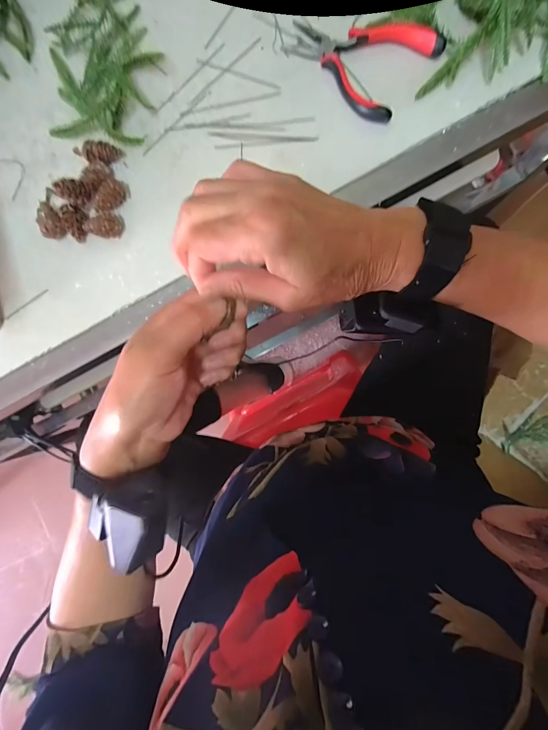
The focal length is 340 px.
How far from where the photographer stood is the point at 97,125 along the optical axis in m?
0.334

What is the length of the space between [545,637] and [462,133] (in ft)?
1.226

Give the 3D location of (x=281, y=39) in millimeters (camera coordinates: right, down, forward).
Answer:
(8, -316, 333)

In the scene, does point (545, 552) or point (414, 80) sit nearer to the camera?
point (545, 552)

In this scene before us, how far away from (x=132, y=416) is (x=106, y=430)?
0.060ft

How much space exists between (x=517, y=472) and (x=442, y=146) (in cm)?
96.3

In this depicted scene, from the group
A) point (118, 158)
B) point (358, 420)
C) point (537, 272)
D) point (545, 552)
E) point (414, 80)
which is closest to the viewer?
point (545, 552)

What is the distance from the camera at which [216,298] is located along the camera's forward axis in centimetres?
22.2

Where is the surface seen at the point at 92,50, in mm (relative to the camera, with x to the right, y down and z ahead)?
(-181, -314, 343)

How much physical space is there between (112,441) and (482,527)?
22.5 centimetres

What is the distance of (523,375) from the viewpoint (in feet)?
3.239

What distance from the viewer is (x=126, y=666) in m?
0.246

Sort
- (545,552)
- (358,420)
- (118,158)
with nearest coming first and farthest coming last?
(545,552) → (118,158) → (358,420)

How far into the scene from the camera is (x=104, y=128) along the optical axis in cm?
33.3

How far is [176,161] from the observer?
1.124ft

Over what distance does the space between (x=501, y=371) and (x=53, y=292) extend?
0.640 meters

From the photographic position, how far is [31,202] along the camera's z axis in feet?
1.178

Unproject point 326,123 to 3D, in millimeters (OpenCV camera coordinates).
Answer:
(50, -228, 325)

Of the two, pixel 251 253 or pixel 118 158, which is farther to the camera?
pixel 118 158

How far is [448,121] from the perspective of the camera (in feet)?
1.034

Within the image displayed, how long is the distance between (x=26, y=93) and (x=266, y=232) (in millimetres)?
387

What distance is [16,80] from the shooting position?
0.363m

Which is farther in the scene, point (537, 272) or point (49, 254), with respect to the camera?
point (49, 254)
